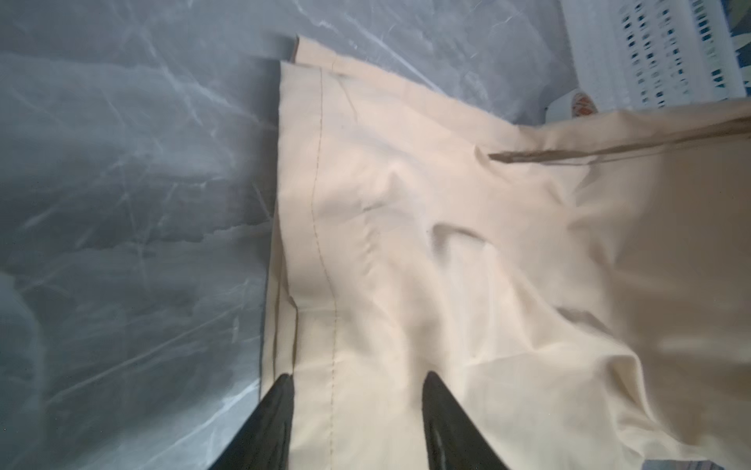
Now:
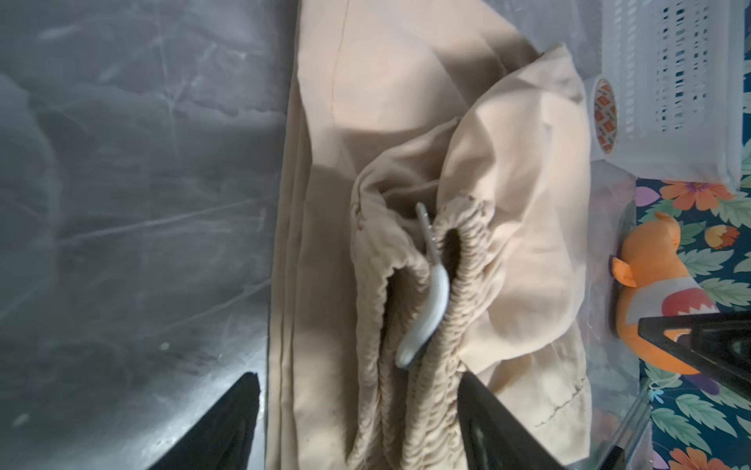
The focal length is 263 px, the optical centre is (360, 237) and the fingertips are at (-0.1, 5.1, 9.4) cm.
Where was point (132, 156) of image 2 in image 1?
[107, 305]
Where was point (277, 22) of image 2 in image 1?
[231, 145]
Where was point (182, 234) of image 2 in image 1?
[158, 365]
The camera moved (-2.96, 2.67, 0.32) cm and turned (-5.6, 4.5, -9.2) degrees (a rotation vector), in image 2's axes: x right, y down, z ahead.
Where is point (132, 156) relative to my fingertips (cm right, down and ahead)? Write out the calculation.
Same point in image 1: (107, 305)
Lens distortion: small, but non-square pixels can throw off triangulation
Depth by eye: about 9.8 cm
Right of the camera: about -8.5 cm
Down from the camera: about -2.8 cm
Offset = (right, down, depth) - fingertips = (-8.5, -2.8, 9.8) - (-0.1, 5.1, 9.4) = (-8.4, -7.9, 0.4) cm
Between the fingers? no
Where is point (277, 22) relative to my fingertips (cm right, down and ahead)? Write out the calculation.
Same point in image 1: (231, 145)
Lens distortion: small, but non-square pixels can throw off triangulation
Depth by eye: about 12.4 cm
Right of the camera: about -3.9 cm
Down from the camera: about -9.5 cm
Offset = (right, down, depth) - fingertips = (-3.9, -9.5, 12.4) - (-0.1, 5.1, 9.4) = (-3.8, -14.6, 3.0) cm
Between the fingers? no
